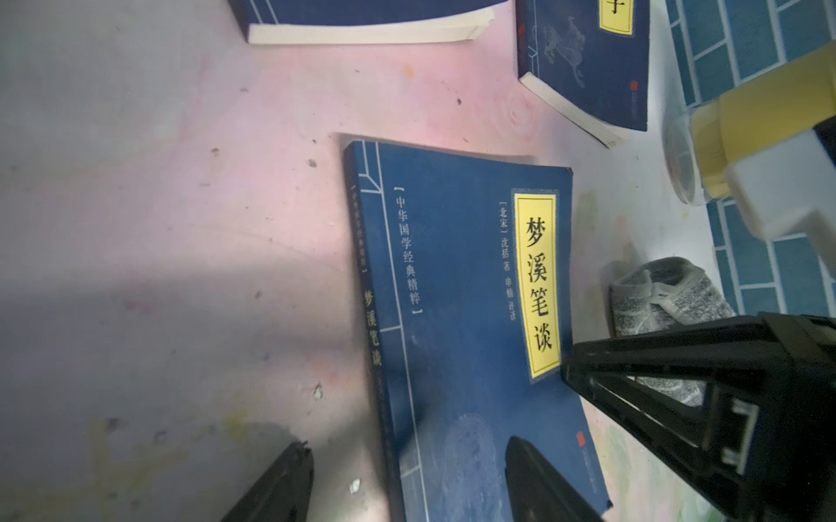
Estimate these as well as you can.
Query: The gripper must shift which way to line up with the dark blue book at column 274, row 20, left or right?
Result: left
Query: Which way is the yellow label at column 535, row 207, left or right of the gripper jaws?
Result: right
Query: Along the tool's pointing axis, how far past the tip is the grey cloth at column 666, row 294? (in cm)
Result: 13.6 cm
Query: Could you tell me how far to the left or right the grey cloth at column 666, row 294 is from the fingers? (in cm)
Result: right: 20.1 cm
